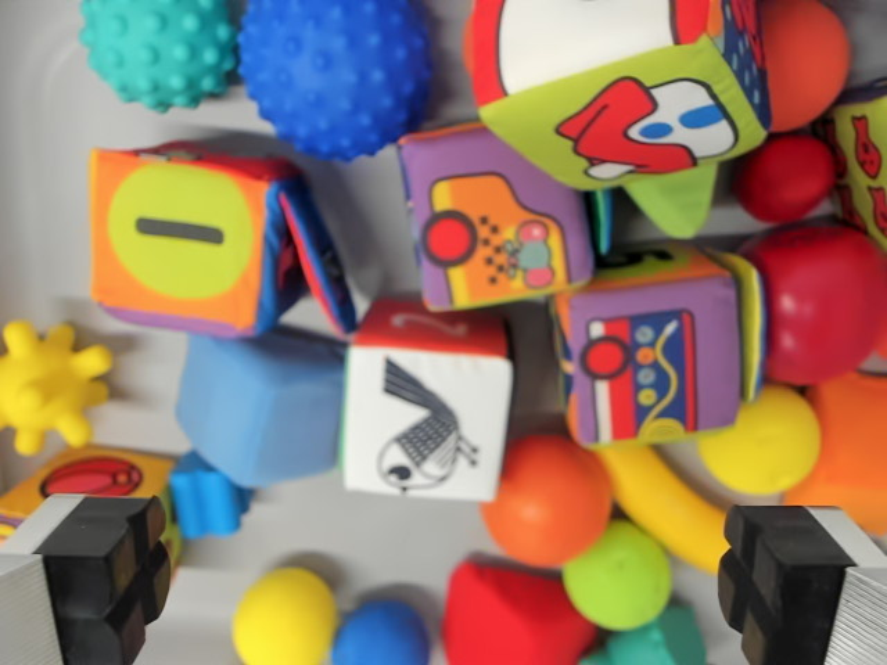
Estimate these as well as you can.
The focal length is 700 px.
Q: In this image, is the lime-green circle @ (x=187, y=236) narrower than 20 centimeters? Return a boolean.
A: True
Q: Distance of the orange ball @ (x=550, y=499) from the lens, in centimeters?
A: Along the camera's viewing axis, the orange ball @ (x=550, y=499) is 37.1 centimeters out.
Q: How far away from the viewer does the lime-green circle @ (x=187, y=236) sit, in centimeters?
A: The depth of the lime-green circle @ (x=187, y=236) is 32.0 centimeters.
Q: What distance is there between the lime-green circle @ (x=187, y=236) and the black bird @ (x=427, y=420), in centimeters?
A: Measured point to point, the lime-green circle @ (x=187, y=236) and the black bird @ (x=427, y=420) are 14.0 centimeters apart.
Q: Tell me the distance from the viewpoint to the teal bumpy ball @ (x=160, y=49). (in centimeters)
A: In camera coordinates, the teal bumpy ball @ (x=160, y=49) has a depth of 31.3 centimeters.
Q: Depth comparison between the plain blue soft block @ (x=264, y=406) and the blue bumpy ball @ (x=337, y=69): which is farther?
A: Of the plain blue soft block @ (x=264, y=406) and the blue bumpy ball @ (x=337, y=69), the more distant from the viewpoint is the plain blue soft block.
